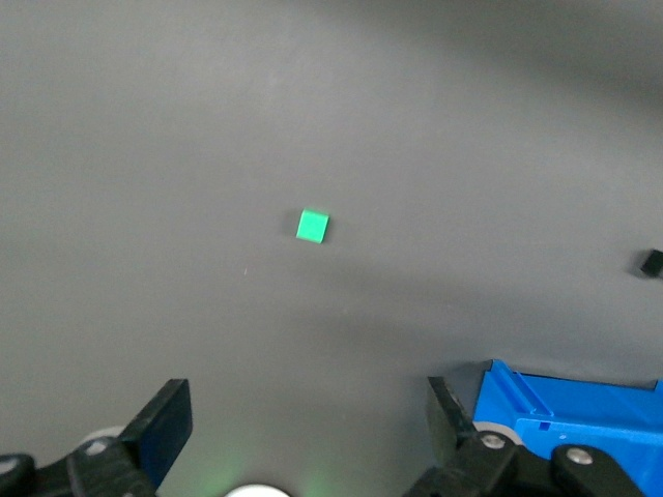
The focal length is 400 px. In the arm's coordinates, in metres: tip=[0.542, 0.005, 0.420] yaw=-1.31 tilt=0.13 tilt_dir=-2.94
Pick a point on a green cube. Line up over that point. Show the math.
Green cube: pixel (312, 226)
Going straight down, the gripper lands at: (329, 231)
Gap right in the picture ~ -0.023 m
Gap up in the picture ~ 0.013 m
Picture right, in the arm's axes = (cos(yaw), sin(yaw)) = (cos(-1.31), sin(-1.31)) = (0.258, -0.966)
Picture up, in the arm's axes = (-sin(yaw), cos(yaw)) = (0.966, 0.258)
Move = gap right * picture right + gap up * picture up = -0.023 * (0.258, -0.966) + 0.013 * (0.966, 0.258) = (0.007, 0.026) m
Goal = tip + move = (0.542, 0.005) + (0.007, 0.026) = (0.549, 0.031) m
Distance to move = sqrt(0.007**2 + 0.026**2) = 0.027 m
Lined up before moving (within 0.02 m)? 0.027 >= 0.02, so no
